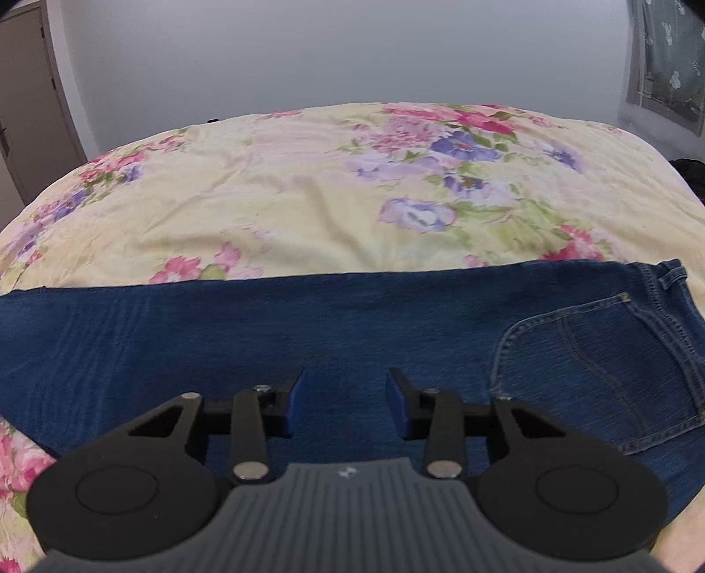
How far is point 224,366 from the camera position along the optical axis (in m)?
0.227

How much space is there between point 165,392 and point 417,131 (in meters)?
0.511

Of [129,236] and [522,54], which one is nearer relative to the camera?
[129,236]

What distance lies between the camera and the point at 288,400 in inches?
3.71

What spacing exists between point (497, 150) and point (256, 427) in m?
0.500

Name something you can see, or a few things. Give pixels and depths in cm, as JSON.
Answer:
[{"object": "jeans", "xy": [308, 334], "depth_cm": 24.0}]

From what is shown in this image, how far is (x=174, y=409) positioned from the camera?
0.079 m

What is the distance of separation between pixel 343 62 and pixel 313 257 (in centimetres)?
159.0

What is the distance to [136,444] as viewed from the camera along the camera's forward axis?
0.057 metres

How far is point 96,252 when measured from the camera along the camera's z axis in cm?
36.1

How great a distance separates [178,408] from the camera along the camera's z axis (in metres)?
0.080

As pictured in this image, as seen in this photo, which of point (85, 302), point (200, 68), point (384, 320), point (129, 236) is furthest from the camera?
point (200, 68)

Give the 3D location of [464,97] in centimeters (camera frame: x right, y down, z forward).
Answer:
(58.9, -101.3, 138.4)

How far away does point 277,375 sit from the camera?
0.218 metres

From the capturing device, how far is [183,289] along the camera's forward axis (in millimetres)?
289

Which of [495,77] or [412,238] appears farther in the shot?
[495,77]

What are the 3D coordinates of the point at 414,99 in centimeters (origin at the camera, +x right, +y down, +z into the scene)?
(34.3, -101.8, 146.0)

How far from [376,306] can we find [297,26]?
1755mm
